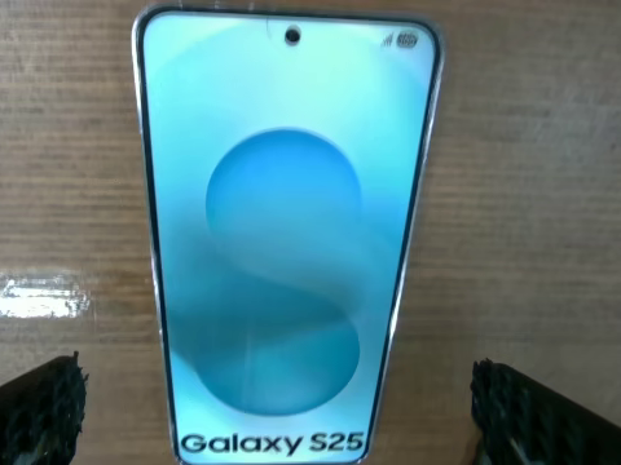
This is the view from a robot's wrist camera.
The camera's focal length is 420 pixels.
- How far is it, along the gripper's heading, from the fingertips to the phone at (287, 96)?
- I'd say 3.5 centimetres.
